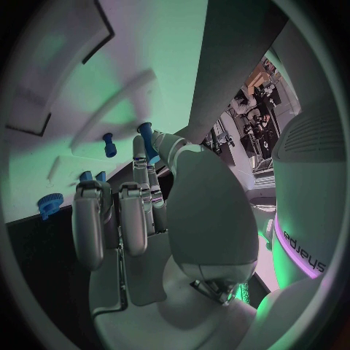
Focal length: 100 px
Estimate the true distance between the spot at pixel (168, 98) and the small blue peg near (145, 134).
Approx. 0.048 metres
How far is the small blue peg near (145, 134) from me, looking through this camera?
Approx. 0.122 metres
Along the viewing direction, how far away is the spot at pixel (92, 162)?
Approx. 0.116 metres
Which sits in front relative to the camera, the spot at pixel (140, 82) or the spot at pixel (168, 98)?
The spot at pixel (140, 82)
Say which is nearer to the lens: the spot at pixel (125, 93) or the spot at pixel (120, 132).
The spot at pixel (125, 93)
what is distance of the spot at pixel (89, 169) to the camera
Approx. 0.125 metres
distance from camera to the spot at pixel (192, 73)?
Approx. 0.088 metres
Not the pixel distance, the real one: how far is the spot at pixel (140, 82) from the spot at pixel (125, 93)?
Approx. 0.015 metres
